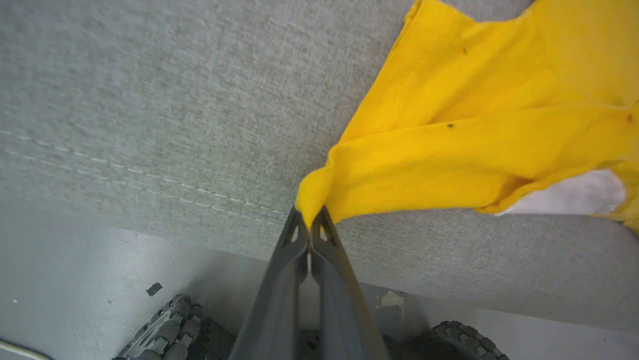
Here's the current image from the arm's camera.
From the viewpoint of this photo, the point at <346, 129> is 10.2 centimeters away.
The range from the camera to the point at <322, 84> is 10.0 centimeters.
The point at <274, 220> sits 11.7 centimeters from the camera.
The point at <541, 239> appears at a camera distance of 15.6 centimeters.
